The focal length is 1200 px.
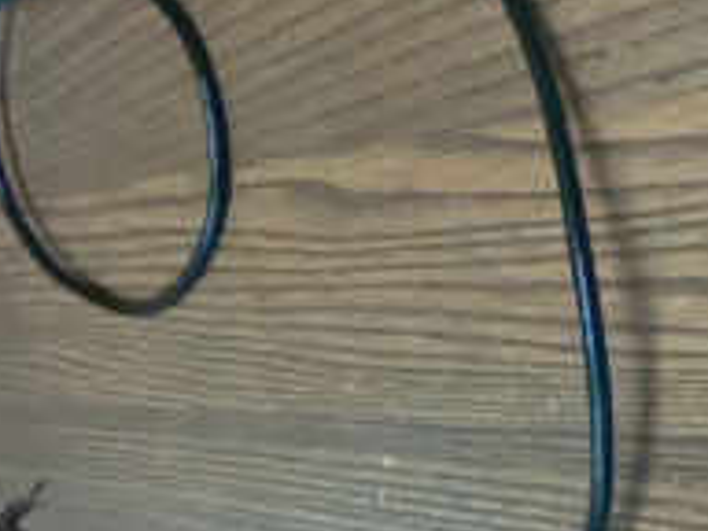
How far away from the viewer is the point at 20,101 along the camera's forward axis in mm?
446

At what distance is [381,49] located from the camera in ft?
1.00

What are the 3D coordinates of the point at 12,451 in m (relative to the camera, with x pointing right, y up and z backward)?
(-0.127, -0.069, -0.503)

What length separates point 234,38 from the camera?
1.141 ft

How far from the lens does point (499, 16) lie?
0.895ft

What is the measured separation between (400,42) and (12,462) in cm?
28.0

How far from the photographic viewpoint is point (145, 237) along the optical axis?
0.40 m

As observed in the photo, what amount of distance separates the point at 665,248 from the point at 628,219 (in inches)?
0.43

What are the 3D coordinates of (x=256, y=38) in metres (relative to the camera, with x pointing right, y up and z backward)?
(-0.026, 0.064, -0.341)

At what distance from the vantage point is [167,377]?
410mm

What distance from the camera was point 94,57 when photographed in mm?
404

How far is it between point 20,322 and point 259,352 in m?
0.14

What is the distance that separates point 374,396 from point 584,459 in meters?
0.07

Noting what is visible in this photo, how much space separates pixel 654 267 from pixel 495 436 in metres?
0.07

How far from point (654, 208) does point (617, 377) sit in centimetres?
4.2

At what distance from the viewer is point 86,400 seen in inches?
17.80

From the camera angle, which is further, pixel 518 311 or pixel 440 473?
pixel 440 473

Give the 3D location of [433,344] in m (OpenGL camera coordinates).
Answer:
(0.021, -0.020, -0.314)

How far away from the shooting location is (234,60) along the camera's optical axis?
1.147 feet
